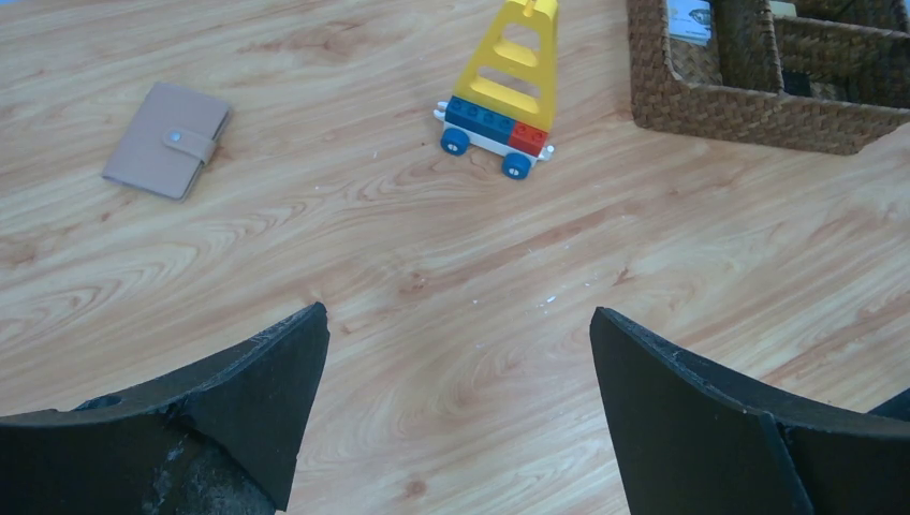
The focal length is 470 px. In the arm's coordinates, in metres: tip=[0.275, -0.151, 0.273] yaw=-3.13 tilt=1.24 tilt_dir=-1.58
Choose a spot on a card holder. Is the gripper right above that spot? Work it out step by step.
Card holder: pixel (169, 142)
Spot straight below the gripper: (439, 386)
Gap right in the picture ~ -0.252 m
Gap up in the picture ~ 0.205 m
Picture right, in the arm's axes = (cos(yaw), sin(yaw)) = (cos(-3.13), sin(-3.13)) = (-1.000, -0.012)
Picture up, in the arm's axes = (-sin(yaw), cos(yaw)) = (0.012, -1.000)
Move = gap right * picture right + gap up * picture up = -0.252 * (-1.000, -0.012) + 0.205 * (0.012, -1.000) = (0.254, -0.202) m
Target = tip + move = (0.275, -0.151) + (0.254, -0.202) = (0.529, -0.353) m
Distance to move = sqrt(0.254**2 + (-0.202)**2) = 0.325 m
Lined up (within 0.02 m)? 0.325 >= 0.02, so no
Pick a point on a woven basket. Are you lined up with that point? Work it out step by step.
Woven basket: pixel (709, 93)
Spot straight below the gripper: (439, 386)
Gap right in the picture ~ 0.241 m
Gap up in the picture ~ 0.260 m
Picture right, in the arm's axes = (cos(yaw), sin(yaw)) = (cos(-3.13), sin(-3.13)) = (-1.000, -0.012)
Picture up, in the arm's axes = (-sin(yaw), cos(yaw)) = (0.012, -1.000)
Move = gap right * picture right + gap up * picture up = 0.241 * (-1.000, -0.012) + 0.260 * (0.012, -1.000) = (-0.238, -0.263) m
Target = tip + move = (0.275, -0.151) + (-0.238, -0.263) = (0.037, -0.414) m
Distance to move = sqrt((-0.238)**2 + (-0.263)**2) = 0.355 m
Lined up (within 0.02 m)? 0.355 >= 0.02, so no
